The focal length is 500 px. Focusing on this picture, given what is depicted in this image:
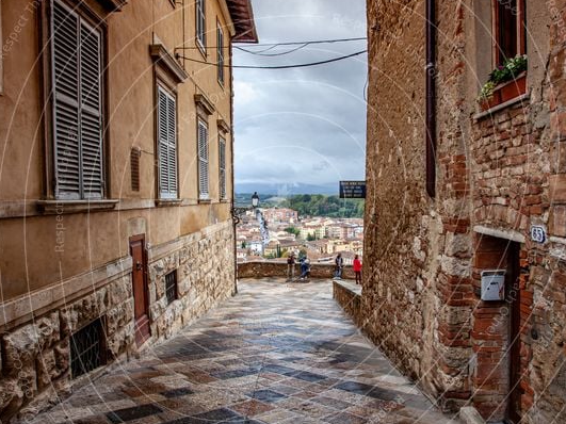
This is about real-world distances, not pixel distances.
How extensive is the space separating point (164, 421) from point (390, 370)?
11.1 feet

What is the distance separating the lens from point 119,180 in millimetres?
6253

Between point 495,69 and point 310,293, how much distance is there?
42.4ft

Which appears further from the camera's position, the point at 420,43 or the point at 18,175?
the point at 420,43

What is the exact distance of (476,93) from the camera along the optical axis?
15.4ft

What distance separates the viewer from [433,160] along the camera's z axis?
5.43 m

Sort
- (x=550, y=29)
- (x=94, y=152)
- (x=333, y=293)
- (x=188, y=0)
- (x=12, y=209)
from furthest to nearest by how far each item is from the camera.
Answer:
(x=333, y=293)
(x=188, y=0)
(x=94, y=152)
(x=12, y=209)
(x=550, y=29)

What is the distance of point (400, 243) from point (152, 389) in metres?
3.76

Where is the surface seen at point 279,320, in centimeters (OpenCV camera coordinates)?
(-7, 235, 1065)

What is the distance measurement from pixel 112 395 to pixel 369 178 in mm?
6100

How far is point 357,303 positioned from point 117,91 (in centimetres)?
622

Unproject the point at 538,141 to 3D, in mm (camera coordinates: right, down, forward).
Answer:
(1793, -491, 3559)

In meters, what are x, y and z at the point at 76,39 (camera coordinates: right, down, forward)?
(-2.10, -1.74, 5.16)

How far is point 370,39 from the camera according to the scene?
30.1ft

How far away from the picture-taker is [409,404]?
16.3 feet

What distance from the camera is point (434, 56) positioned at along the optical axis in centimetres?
555

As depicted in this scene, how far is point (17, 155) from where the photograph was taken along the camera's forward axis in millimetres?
4083

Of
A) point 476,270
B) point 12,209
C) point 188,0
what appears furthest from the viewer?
point 188,0

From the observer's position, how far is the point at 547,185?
11.0ft

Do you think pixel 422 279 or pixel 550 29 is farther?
pixel 422 279

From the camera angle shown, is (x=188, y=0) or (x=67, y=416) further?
(x=188, y=0)

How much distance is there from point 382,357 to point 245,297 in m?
8.40

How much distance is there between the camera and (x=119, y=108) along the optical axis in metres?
6.32
